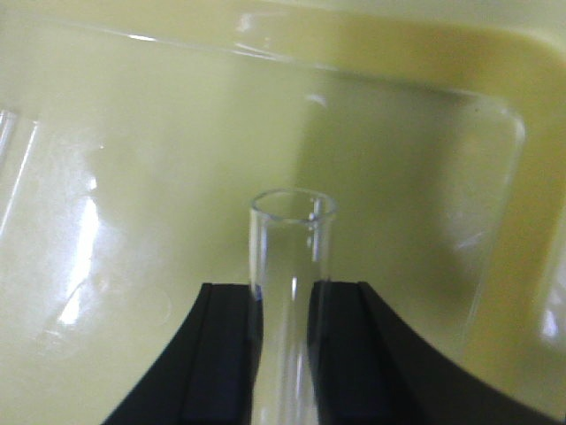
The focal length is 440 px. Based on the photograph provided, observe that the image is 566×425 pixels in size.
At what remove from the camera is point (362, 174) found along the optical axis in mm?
161

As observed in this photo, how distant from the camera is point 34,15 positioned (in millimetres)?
215

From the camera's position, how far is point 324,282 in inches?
4.24

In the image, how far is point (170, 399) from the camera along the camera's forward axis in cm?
7.0

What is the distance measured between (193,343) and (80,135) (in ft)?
0.497

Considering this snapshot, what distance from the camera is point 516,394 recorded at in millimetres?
123

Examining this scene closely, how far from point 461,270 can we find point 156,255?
0.393ft

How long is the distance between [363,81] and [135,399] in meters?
0.130

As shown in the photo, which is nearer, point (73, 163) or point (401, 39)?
point (401, 39)

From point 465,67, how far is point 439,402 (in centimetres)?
11.0

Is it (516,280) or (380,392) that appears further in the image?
(516,280)

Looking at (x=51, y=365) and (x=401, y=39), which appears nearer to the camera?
(x=401, y=39)

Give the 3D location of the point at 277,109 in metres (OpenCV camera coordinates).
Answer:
(-0.003, -0.035, 0.173)

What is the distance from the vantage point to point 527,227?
0.130 meters

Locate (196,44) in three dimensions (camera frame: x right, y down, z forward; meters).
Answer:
(-0.037, -0.064, 0.184)

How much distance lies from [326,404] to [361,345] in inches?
0.68

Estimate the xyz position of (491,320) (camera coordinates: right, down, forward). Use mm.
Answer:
(64, 38, 137)

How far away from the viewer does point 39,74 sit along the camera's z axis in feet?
0.701

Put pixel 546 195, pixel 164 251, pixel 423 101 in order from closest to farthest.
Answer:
pixel 546 195 → pixel 423 101 → pixel 164 251

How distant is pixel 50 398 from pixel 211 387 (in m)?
0.167

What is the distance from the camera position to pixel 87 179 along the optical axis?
0.200 metres

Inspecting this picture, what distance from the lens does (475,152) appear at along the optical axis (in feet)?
0.490

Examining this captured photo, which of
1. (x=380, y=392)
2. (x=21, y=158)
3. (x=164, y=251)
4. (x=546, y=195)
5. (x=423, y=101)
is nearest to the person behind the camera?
(x=380, y=392)
